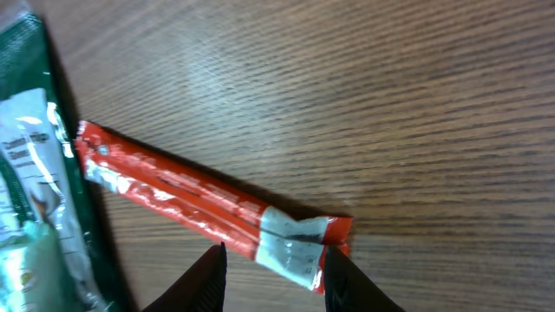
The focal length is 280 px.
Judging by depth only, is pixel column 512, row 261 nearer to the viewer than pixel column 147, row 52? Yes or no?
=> yes
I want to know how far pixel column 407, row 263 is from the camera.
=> approximately 4.0 inches
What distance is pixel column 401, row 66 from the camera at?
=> approximately 3.4 inches
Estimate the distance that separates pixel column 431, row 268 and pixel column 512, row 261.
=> approximately 0.9 inches
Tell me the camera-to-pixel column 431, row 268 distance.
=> approximately 3.8 inches
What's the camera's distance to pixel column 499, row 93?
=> approximately 3.1 inches
